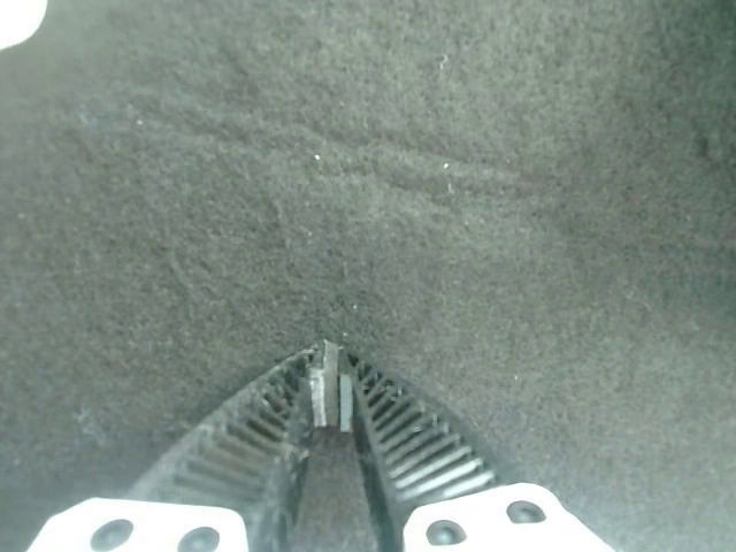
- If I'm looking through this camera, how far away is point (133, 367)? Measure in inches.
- About 5.9 in.
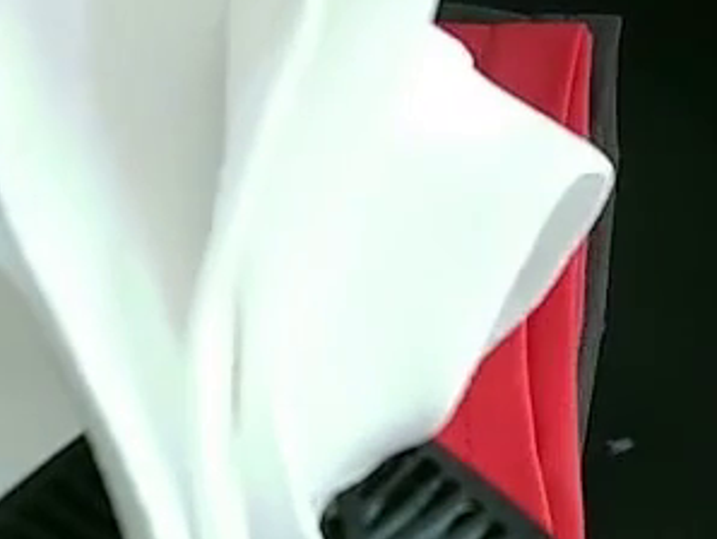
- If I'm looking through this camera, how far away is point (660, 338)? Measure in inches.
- About 12.6 in.
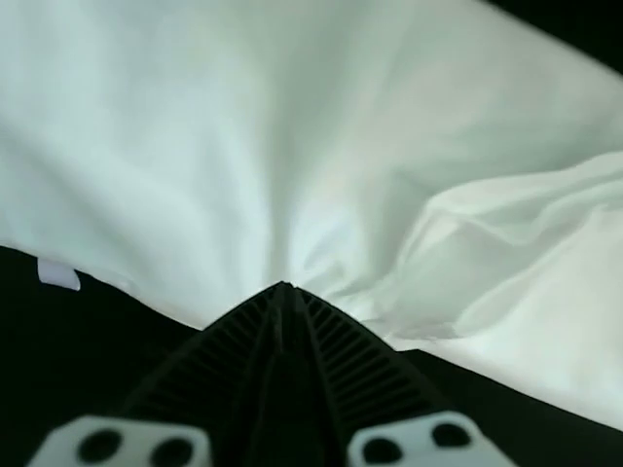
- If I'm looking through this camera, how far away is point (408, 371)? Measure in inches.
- About 3.7 in.
